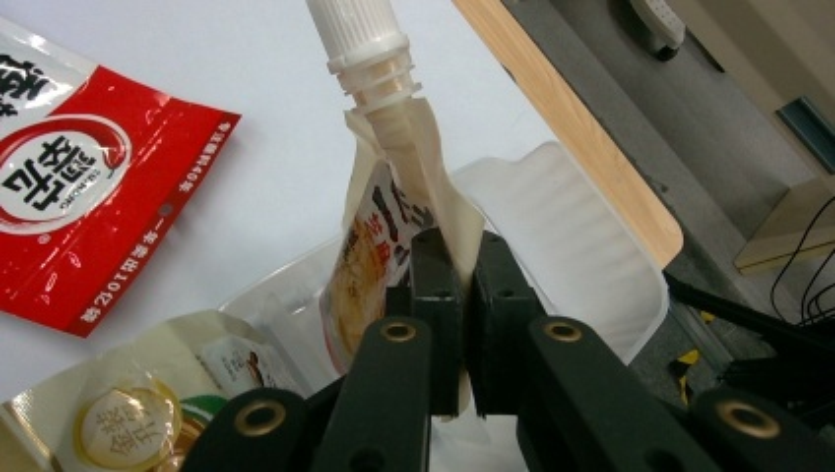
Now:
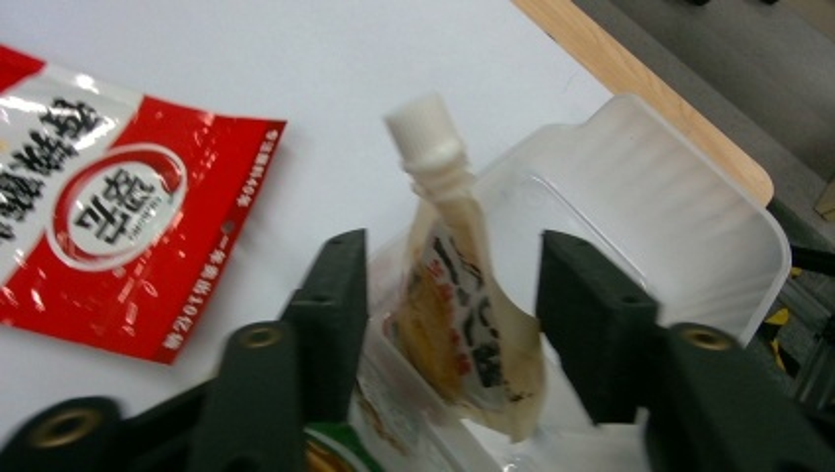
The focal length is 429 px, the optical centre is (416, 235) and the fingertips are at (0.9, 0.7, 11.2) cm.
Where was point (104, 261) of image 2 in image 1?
[29, 226]
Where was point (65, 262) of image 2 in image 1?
out of view
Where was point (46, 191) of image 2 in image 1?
out of view
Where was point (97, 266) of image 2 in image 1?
[20, 230]
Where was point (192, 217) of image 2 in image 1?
[130, 194]
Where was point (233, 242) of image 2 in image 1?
[169, 225]
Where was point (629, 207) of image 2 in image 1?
[549, 243]
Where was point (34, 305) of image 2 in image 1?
out of view
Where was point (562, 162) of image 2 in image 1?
[496, 193]
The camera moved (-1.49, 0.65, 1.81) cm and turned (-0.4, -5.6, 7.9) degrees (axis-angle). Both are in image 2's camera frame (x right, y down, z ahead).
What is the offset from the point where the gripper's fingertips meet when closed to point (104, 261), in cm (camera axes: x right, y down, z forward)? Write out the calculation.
In image 1: (29, 226)
Lens distortion: small
With the camera's turn undone = (29, 226) rotated by (0.4, 5.6, -7.9) degrees = (101, 270)
Shift in y = 270 − 261 = 9 px, too small to triangulate
Depth by eye ≈ 22.6 cm
Right of the camera ≈ -16.6 cm
Down from the camera ≈ 1.4 cm
From the fingertips = (right, down, depth) − fingertips = (-16.6, 1.4, 22.6) − (0.9, 0.7, 11.2) = (-17.5, 0.7, 11.4) cm
Between the fingers? no
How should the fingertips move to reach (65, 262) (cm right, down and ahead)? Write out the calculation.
In image 1: out of view, so can't triangulate
Depth by eye ≈ 22.3 cm
Right of the camera ≈ -18.4 cm
Down from the camera ≈ 1.4 cm
From the fingertips = (right, down, depth) − fingertips = (-18.4, 1.4, 22.3) − (0.9, 0.7, 11.2) = (-19.3, 0.7, 11.1) cm
Between the fingers? no
